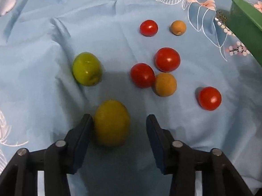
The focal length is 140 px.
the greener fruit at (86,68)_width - 0.03 meters
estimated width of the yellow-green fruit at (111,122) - 0.03 meters
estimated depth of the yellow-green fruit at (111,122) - 0.11 meters
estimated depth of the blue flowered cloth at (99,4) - 0.20 meters
